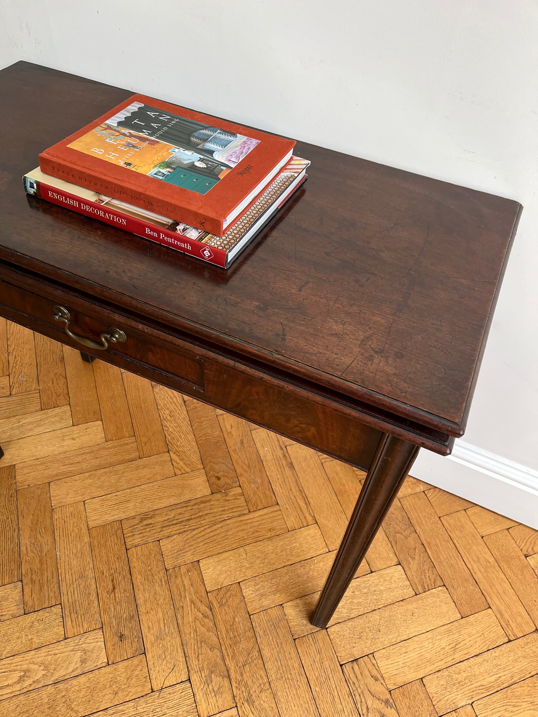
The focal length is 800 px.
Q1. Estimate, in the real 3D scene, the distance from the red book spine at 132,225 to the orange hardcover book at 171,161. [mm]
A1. 110

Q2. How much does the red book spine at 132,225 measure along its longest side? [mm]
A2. 268

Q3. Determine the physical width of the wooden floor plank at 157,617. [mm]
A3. 64

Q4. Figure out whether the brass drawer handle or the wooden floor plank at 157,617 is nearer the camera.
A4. brass drawer handle

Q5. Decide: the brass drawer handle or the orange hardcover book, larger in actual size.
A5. orange hardcover book

